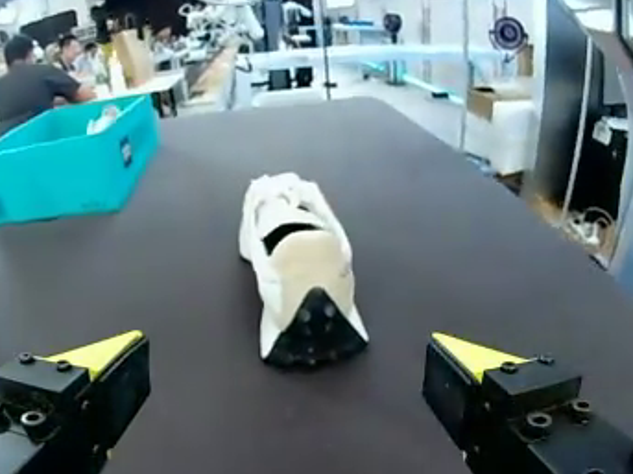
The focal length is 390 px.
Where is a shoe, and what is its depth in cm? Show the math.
Location: (296, 246)
Opposite edges: (256, 278), (350, 259)
Size in the image = √((350 - 256)² + (278 - 259)²) = 96 px
Actual size ≈ 7.7 cm
Depth = focal length × actual size / size in the image = 390 × 7.7 / 96 = 31.3 cm
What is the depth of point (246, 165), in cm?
76.3
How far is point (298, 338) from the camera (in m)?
0.29
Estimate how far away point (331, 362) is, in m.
0.32
